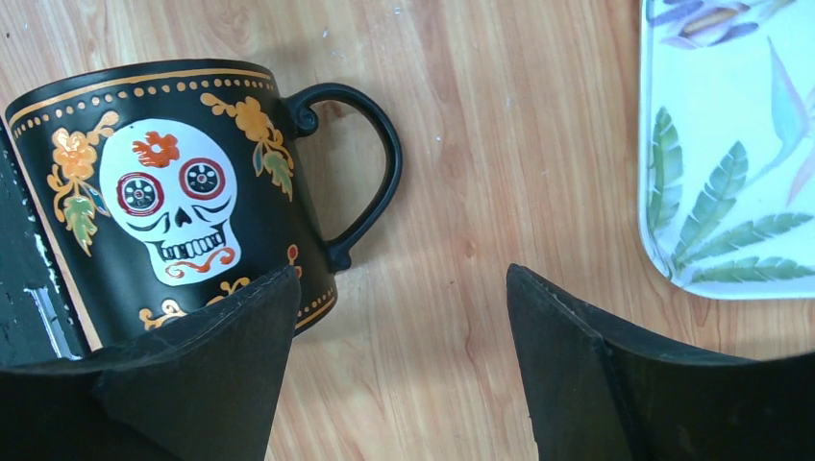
<question>Advising a photographer using on-camera flash on two matching objects: which risks being underexposed, the mug or the handle?</question>
<answer>the handle</answer>
<question>If I tell someone standing where the camera is to look right of the handle to find the mug, is that correct advice?</question>
<answer>no</answer>
<question>If the arm jogs its gripper a bit to the left in the camera image, does that move it away from or toward the mug?</question>
<answer>toward</answer>
<question>Suppose the mug and the handle were aligned directly in front of the lens, one behind the other. Which would hide the other, the mug or the handle?</question>
<answer>the mug</answer>
<question>Hit the leaf-print tray at 728,50 sideways toward the nearest side edge of the frame. Which way is that, right or left?</question>
<answer>right</answer>
<question>Scanning sideways across the image, starting from which edge, right or left, would the leaf-print tray at 728,50 turn up sooner?</question>
<answer>right</answer>
